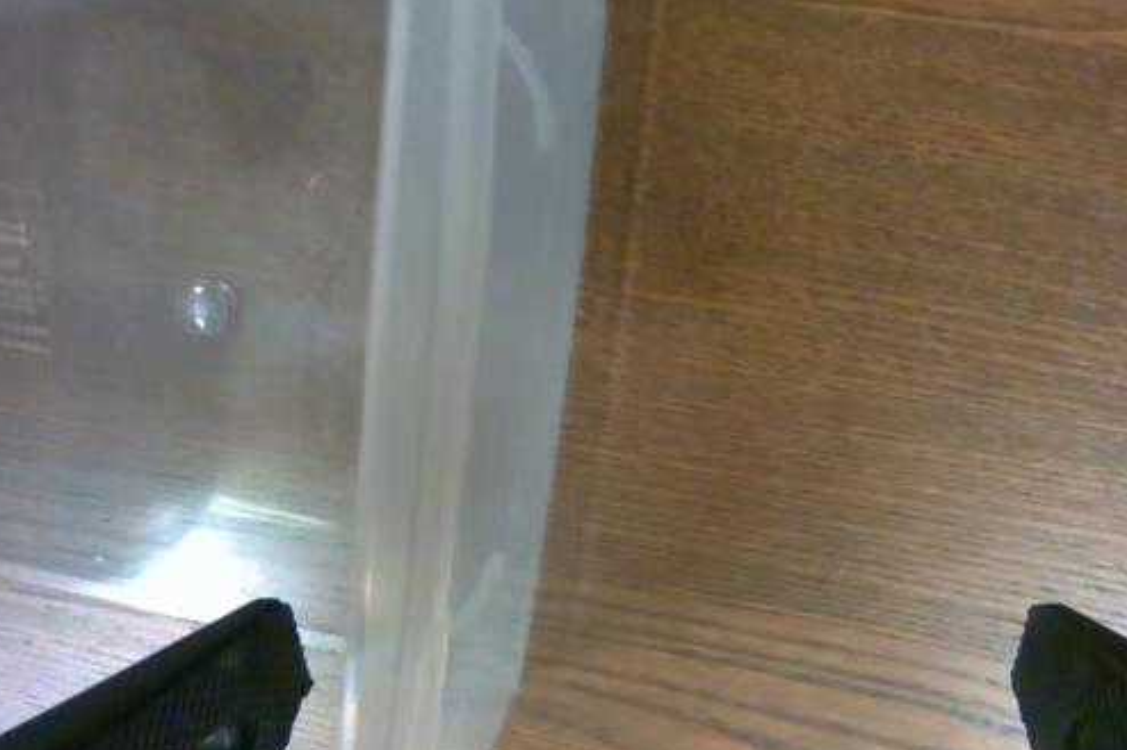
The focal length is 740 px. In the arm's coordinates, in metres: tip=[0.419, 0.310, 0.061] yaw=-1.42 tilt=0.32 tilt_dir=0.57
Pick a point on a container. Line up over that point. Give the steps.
Container: at (258, 149)
Going straight down, the gripper lands at: (694, 480)
Error right in the image ~ -0.101 m
Error up in the image ~ 0.073 m
Image right, in the arm's axes = (cos(yaw), sin(yaw)) = (cos(-1.42), sin(-1.42)) = (0.150, -0.989)
Image up, in the arm's axes = (-sin(yaw), cos(yaw)) = (0.989, 0.150)
Move = error right * image right + error up * image up = -0.101 * (0.150, -0.989) + 0.073 * (0.989, 0.150) = (0.057, 0.111) m
Target = tip + move = (0.419, 0.310) + (0.057, 0.111) = (0.476, 0.421) m
Distance to move = sqrt(0.057**2 + 0.111**2) = 0.125 m
Lined up before the move (within 0.02 m)? 0.125 >= 0.02, so no
